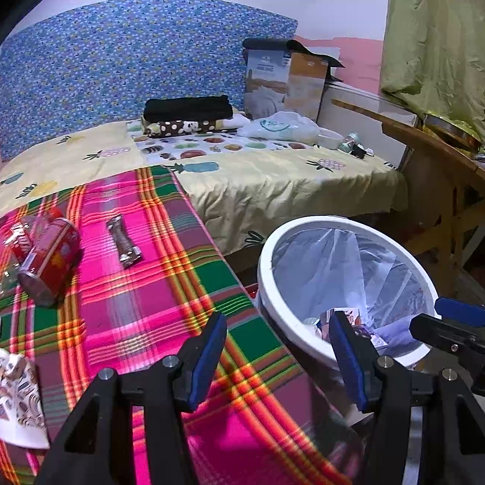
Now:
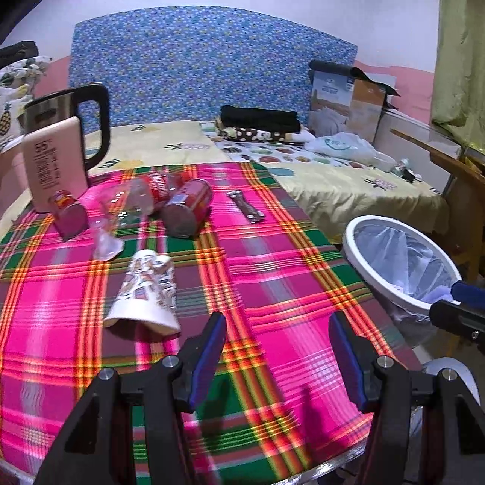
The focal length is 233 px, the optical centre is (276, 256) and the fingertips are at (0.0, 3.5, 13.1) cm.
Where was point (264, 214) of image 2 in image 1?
[141, 250]
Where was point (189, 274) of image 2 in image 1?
[53, 364]
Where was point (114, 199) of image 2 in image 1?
out of view
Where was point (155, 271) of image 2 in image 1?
[9, 378]
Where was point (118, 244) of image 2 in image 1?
out of view
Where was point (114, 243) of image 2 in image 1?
out of view
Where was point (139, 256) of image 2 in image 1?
out of view
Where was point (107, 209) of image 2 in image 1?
out of view
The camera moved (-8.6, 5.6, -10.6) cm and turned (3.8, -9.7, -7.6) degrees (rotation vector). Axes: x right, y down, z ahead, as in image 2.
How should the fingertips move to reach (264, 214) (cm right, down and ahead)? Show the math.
Same point in image 1: (141, 250)
Lens distortion: too large to triangulate
Depth by eye ≈ 34.3 cm
Right of the camera = (x - centre x) × depth / focal length = (264 - 276) × 34.3 / 233 = -1.8 cm
Down from the camera = (y - centre y) × depth / focal length = (214 - 256) × 34.3 / 233 = -6.2 cm
Offset = (right, down, depth) - fingertips = (-1.8, -6.2, 34.3) - (0.0, 3.5, 13.1) = (-1.8, -9.7, 21.2) cm
Between the fingers? no
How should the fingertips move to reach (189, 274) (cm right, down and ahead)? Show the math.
Same point in image 1: (53, 364)
Lens distortion: too large to triangulate
Depth by eye ≈ 23.9 cm
Right of the camera ≈ -9.4 cm
Down from the camera ≈ 1.9 cm
Offset = (right, down, depth) - fingertips = (-9.4, 1.9, 23.9) - (0.0, 3.5, 13.1) = (-9.4, -1.6, 10.8) cm
Between the fingers? no
